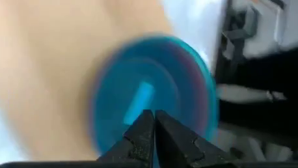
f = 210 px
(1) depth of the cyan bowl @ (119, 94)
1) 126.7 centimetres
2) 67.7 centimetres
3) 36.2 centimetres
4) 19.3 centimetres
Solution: 4
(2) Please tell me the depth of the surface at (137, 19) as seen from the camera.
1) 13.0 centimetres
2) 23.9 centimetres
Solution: 2
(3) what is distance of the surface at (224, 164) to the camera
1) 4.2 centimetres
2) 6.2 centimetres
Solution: 1
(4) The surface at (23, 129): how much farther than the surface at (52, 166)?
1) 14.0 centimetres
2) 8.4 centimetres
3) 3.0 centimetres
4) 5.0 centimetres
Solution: 1
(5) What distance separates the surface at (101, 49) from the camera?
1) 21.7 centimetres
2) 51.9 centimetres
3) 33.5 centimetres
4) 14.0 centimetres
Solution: 1
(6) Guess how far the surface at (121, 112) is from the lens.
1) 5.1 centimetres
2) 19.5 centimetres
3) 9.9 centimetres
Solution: 2
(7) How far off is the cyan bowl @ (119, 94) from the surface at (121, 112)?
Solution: 1.7 centimetres.
